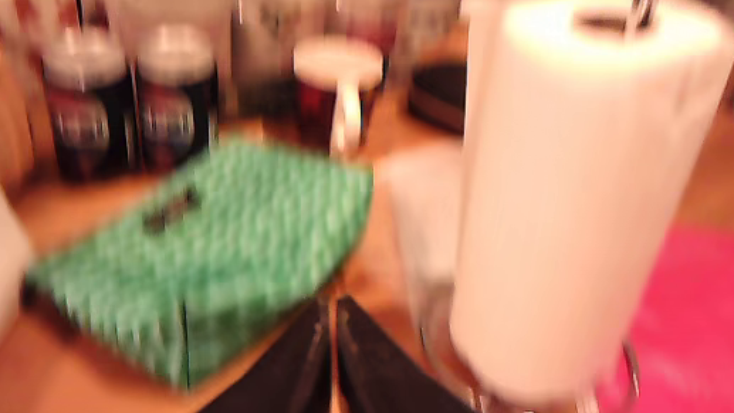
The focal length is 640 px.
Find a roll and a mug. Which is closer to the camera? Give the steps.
Roll: pixel (595, 112), depth ≈ 25.2 cm
Mug: pixel (337, 68), depth ≈ 57.8 cm
Compare the depths: 25.2 < 57.8
Answer: roll
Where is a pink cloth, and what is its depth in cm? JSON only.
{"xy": [693, 331], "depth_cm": 43.8}
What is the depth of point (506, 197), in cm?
29.6
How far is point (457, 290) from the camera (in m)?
0.36
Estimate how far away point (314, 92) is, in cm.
56.5
